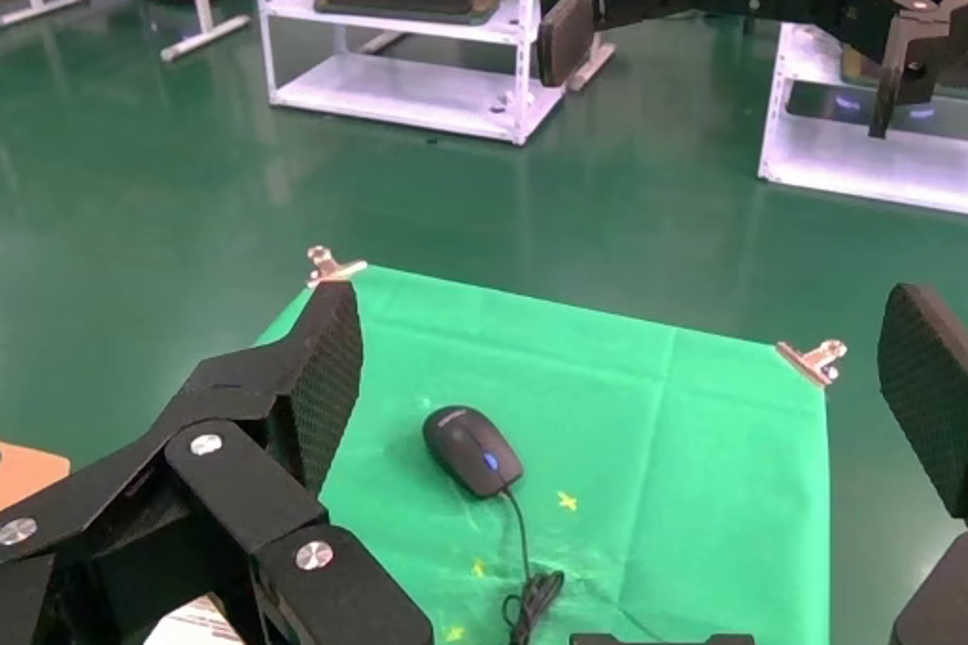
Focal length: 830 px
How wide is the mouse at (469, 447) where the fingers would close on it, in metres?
~0.055 metres
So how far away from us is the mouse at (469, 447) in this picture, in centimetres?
~69.7 centimetres
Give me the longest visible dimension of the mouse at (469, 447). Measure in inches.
~3.6 inches
